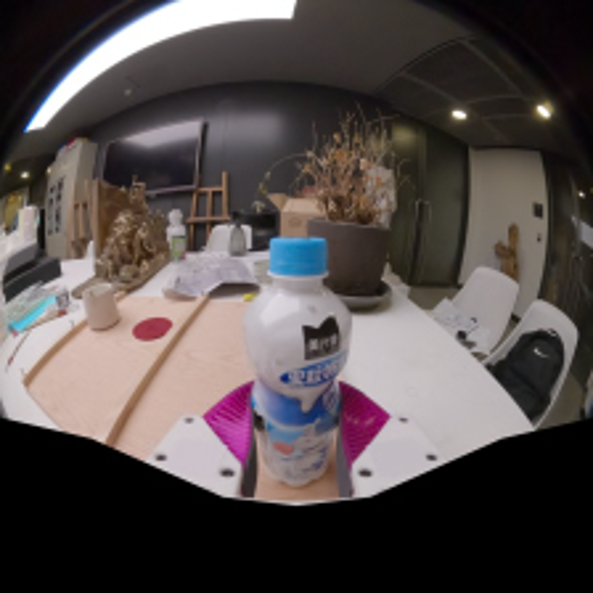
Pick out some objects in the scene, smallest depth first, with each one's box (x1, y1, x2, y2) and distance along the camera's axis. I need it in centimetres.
red round coaster: [132, 318, 172, 342]; 39.0 cm
brown wood sculpture: [71, 180, 169, 299]; 67.3 cm
wooden board: [71, 259, 169, 299]; 73.8 cm
cardboard box: [267, 193, 323, 238]; 85.5 cm
white chair: [206, 225, 251, 251]; 183.5 cm
black television: [101, 119, 204, 196]; 197.8 cm
wooden easel: [185, 172, 230, 249]; 229.7 cm

